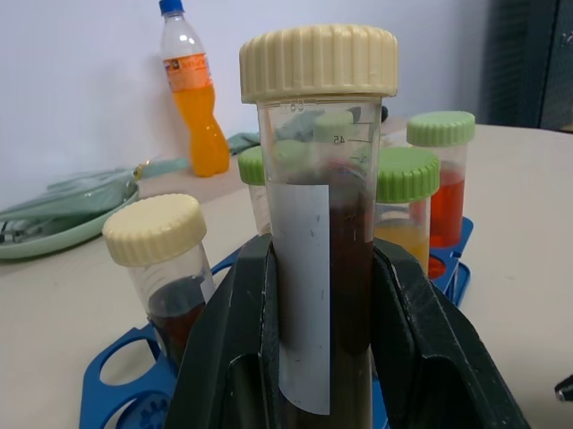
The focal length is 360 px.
**How far is the cream-capped maroon tube @ (328, 241) from me, looking through this camera, in millimeters?**
Around 74 mm

**Can you tell if the surface at (43, 245) is closer to the camera than the surface at (446, 129)?**
No

**Taking the surface at (445, 290) as the closer one, how much farther is the surface at (156, 187), in millimeters?**
Around 378 mm

**How much larger is the depth of the surface at (441, 257) than that of the surface at (360, 345), in millimeters?**
Around 120 mm

**Camera-to-surface at (354, 201) range, in millimeters?**
Around 74 mm

